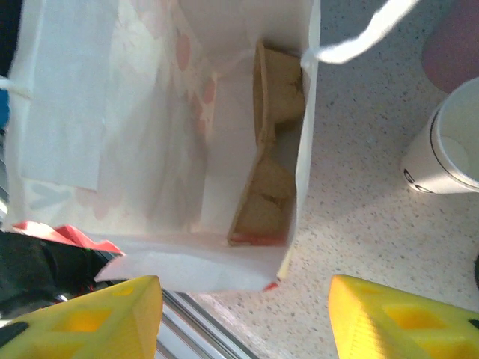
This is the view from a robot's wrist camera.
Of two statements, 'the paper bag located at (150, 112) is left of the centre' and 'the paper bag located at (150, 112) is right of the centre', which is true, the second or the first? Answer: the first
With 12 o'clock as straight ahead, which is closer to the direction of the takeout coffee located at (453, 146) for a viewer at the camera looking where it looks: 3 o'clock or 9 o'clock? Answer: 3 o'clock
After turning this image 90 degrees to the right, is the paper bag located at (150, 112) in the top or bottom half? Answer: top
